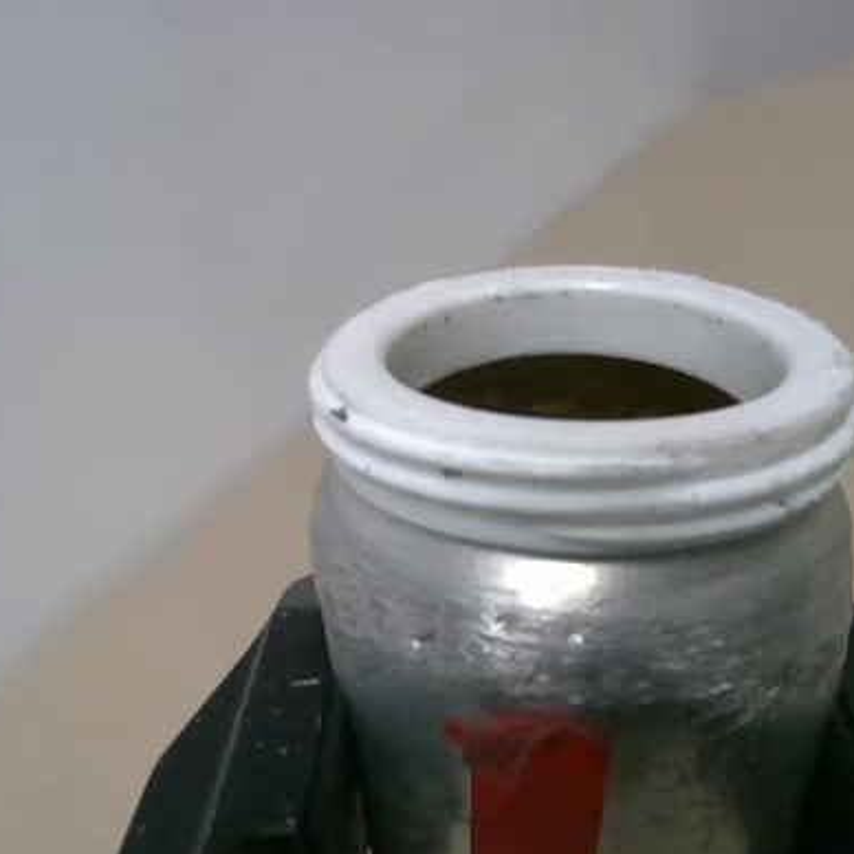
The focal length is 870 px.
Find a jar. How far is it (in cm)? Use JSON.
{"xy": [582, 560], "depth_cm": 5.5}
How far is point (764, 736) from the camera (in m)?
0.061
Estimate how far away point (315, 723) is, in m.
0.065
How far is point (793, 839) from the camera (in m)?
0.070
